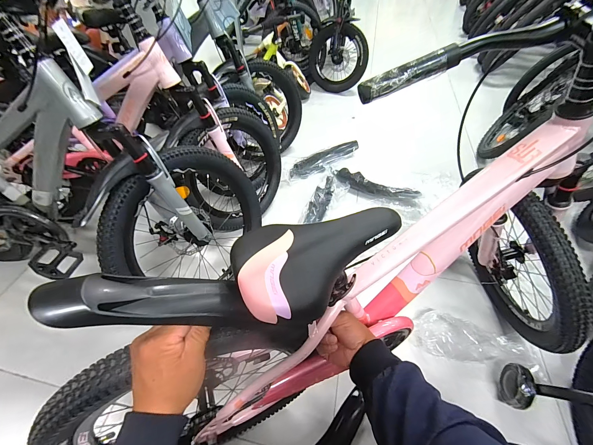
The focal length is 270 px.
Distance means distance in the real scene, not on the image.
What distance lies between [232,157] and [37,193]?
525 mm

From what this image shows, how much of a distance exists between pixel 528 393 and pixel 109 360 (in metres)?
0.874

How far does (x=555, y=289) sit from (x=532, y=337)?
235 mm

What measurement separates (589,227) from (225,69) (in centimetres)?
152.3

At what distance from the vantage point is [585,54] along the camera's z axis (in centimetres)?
33.2

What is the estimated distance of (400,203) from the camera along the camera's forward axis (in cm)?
117.6

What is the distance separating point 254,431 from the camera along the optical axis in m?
0.720

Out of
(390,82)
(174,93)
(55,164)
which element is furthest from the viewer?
(174,93)

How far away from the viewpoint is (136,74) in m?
0.765

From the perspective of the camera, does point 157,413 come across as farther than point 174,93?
No

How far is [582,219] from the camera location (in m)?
1.068

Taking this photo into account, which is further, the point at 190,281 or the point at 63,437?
the point at 63,437

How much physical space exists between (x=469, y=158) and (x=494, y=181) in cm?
112.5

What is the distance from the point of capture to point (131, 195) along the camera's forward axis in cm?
64.7

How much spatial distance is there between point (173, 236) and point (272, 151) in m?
0.498

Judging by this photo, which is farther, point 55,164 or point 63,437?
point 55,164

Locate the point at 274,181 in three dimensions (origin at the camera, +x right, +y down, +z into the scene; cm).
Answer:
(-9.3, -17.2, 114.3)

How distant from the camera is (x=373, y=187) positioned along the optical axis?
47.21 inches

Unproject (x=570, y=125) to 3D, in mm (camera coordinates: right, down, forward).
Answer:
(395, -140, 395)

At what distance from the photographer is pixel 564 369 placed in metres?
0.735

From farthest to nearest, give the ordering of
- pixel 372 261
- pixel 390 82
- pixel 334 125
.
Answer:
pixel 334 125, pixel 372 261, pixel 390 82

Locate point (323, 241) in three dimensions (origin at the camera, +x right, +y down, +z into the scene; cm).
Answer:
(3.4, 2.5, 35.2)

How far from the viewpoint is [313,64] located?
1.738 meters
